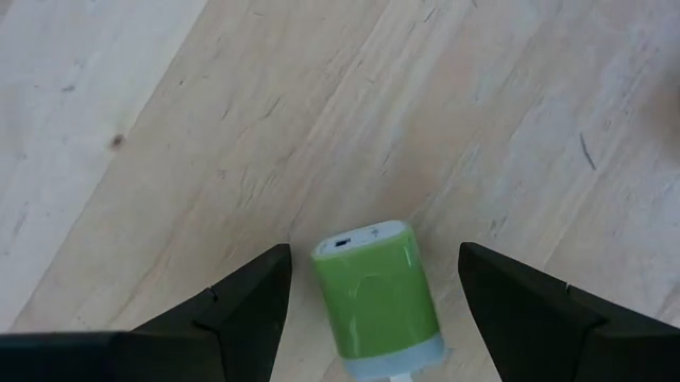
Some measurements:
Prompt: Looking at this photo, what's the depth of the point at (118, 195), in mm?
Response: Close to 104 mm.

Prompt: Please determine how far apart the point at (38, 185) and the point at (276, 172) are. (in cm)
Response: The distance is about 7.1 cm.

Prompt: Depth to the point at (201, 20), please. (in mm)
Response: Approximately 102 mm.

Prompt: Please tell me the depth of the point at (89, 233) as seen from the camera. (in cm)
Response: Maybe 10.4 cm.

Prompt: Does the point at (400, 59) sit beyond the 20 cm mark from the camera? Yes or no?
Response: no

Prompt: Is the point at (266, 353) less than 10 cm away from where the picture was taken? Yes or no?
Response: yes

